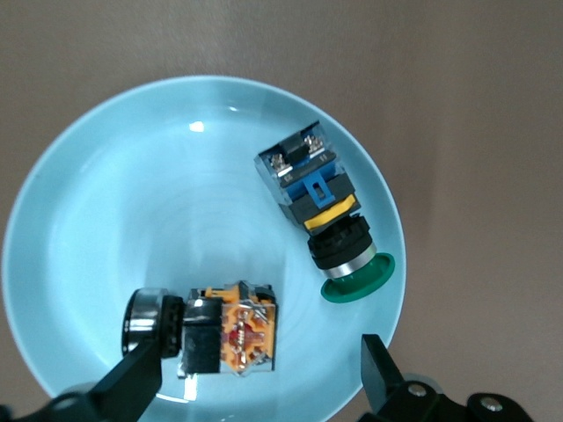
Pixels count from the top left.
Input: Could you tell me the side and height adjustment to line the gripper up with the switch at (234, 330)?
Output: Left 1.2 centimeters, up 1.0 centimeters
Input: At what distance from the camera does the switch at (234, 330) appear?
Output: 15.5 centimeters
